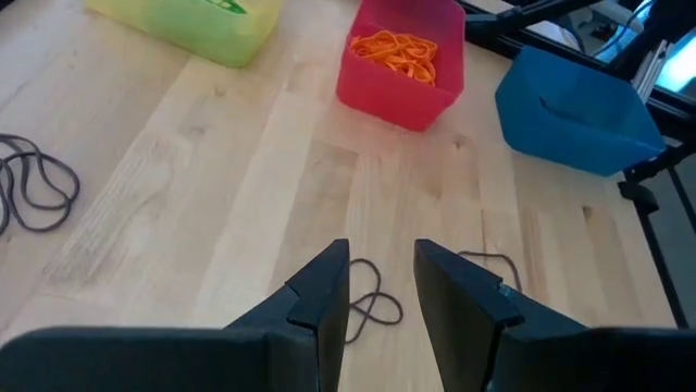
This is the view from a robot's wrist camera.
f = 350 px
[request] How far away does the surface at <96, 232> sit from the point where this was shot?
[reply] ~0.247 metres.
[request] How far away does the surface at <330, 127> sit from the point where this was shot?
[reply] ~0.362 metres.
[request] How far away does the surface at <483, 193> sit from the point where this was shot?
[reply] ~0.381 metres.
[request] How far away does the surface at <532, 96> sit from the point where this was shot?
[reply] ~0.395 metres.
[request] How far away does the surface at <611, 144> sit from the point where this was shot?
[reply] ~0.408 metres.
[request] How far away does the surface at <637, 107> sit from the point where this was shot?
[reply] ~0.462 metres.
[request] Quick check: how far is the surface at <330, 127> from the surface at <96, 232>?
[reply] ~0.219 metres.
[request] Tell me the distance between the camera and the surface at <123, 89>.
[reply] ~0.311 metres.
